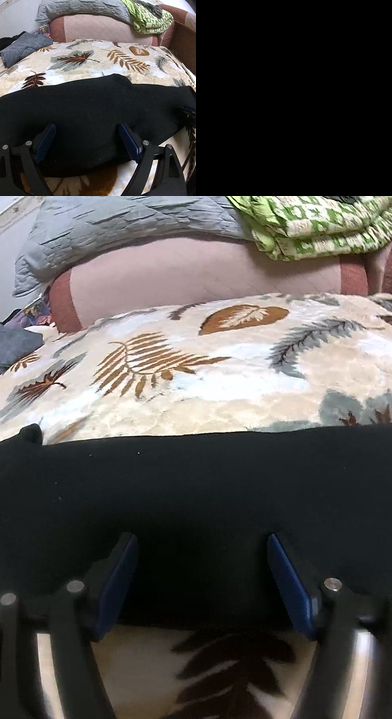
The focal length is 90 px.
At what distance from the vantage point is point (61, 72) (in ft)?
0.69

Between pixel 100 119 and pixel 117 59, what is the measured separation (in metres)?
0.23

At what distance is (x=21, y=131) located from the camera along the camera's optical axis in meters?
0.09

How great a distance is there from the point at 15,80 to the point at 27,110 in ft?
0.48

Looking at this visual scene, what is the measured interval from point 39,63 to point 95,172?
0.31 m

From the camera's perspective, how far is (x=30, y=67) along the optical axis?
0.22m

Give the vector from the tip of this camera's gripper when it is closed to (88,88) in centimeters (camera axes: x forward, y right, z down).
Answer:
(1.3, 0.0, -5.0)

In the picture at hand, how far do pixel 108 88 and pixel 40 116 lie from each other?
0.11 meters

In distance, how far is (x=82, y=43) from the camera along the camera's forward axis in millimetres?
363

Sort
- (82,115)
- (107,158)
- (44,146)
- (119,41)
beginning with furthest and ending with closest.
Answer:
(119,41)
(82,115)
(107,158)
(44,146)

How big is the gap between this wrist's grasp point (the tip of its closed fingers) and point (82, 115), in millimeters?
20

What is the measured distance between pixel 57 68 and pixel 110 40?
43.0 centimetres

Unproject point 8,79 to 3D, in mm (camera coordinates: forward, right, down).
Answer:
(160, -241, -51)

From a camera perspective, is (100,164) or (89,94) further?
(89,94)

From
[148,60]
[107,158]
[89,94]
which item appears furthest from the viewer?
[148,60]

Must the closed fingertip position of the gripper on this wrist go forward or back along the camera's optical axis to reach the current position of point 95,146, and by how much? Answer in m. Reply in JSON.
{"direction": "back", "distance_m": 0.033}

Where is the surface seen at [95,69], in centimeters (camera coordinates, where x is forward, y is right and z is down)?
(22.4, -0.6, -7.0)

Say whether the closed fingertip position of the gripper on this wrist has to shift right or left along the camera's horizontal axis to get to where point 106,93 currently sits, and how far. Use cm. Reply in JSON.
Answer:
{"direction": "right", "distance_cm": 2.8}

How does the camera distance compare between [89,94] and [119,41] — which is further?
[119,41]

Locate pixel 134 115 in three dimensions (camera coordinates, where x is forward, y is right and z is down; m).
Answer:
(0.125, 0.054, 0.024)

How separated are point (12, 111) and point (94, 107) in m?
0.13

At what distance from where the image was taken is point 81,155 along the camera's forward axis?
0.293 ft

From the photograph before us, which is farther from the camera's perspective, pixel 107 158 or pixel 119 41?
pixel 119 41

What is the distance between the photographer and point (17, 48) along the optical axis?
0.23m

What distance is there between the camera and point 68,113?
11.4cm

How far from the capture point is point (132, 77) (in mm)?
223

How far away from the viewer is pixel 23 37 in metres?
0.29
